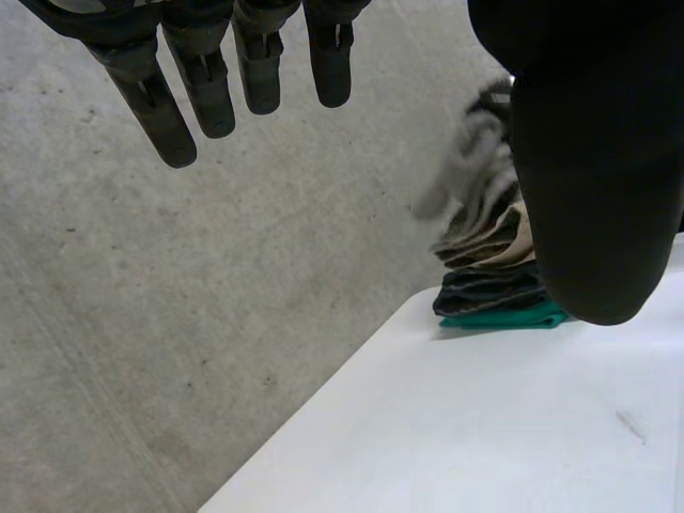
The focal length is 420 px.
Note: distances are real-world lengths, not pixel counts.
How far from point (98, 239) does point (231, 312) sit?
224 mm

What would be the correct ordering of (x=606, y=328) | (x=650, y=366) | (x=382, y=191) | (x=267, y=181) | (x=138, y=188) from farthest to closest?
(x=382, y=191), (x=267, y=181), (x=138, y=188), (x=606, y=328), (x=650, y=366)

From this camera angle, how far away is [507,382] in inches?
19.83

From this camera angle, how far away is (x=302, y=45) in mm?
940

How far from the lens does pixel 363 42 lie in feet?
3.577

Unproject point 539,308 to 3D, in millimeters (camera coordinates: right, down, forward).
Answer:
(264, 65, 563)

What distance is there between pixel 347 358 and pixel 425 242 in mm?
404

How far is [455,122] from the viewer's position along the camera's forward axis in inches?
51.71

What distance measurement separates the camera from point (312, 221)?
2.788 feet

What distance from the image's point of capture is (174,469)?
585mm

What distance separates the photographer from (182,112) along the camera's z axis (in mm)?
706

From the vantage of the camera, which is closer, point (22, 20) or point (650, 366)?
point (650, 366)

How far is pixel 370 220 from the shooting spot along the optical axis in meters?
0.963

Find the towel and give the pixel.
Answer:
(471, 161)

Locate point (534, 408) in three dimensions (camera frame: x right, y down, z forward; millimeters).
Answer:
(202, 157, 439)

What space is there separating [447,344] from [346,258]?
1.000ft

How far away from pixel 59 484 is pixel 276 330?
0.359 metres

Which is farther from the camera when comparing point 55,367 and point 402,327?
point 402,327
